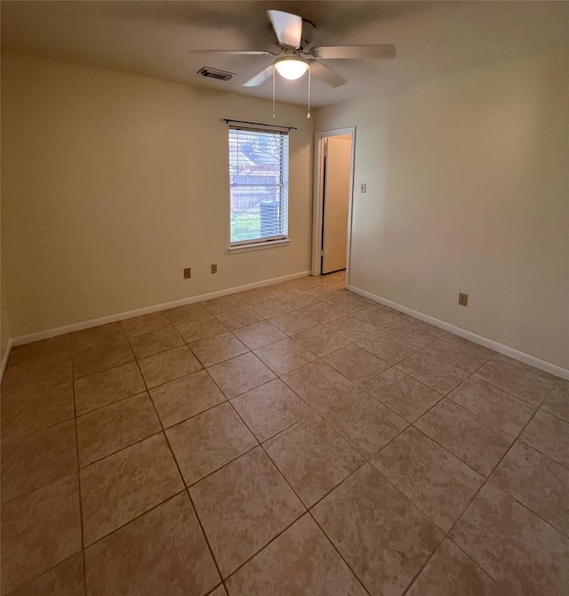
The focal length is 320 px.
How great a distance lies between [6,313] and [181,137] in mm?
2336

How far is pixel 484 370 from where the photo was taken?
2.59 m

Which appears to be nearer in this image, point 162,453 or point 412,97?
point 162,453

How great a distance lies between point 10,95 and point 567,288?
4510 mm

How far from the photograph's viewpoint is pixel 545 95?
2330 mm

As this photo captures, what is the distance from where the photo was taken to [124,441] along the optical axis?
185cm

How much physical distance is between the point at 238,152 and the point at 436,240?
2.46m

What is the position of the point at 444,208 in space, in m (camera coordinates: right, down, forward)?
(1.54, -0.86, 3.11)

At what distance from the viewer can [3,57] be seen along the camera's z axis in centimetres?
246

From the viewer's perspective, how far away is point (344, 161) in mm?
4848

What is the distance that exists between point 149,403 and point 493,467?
6.76 feet

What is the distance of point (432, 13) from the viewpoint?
1854 mm

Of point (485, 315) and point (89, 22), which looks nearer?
point (89, 22)

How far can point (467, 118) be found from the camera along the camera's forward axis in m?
2.80

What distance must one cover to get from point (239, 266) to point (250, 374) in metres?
2.01

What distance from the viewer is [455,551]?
1.31 meters

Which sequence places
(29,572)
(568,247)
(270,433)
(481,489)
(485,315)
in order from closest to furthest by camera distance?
(29,572)
(481,489)
(270,433)
(568,247)
(485,315)

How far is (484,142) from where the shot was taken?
2.71 m

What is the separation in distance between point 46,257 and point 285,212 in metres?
2.79

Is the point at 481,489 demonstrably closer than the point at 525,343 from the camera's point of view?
Yes

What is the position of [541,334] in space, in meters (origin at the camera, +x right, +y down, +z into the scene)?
(2.06, 0.30, 2.60)

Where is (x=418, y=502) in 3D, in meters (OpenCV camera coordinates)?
(0.62, 0.95, 1.51)

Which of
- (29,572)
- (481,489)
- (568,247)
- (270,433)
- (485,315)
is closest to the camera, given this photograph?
(29,572)
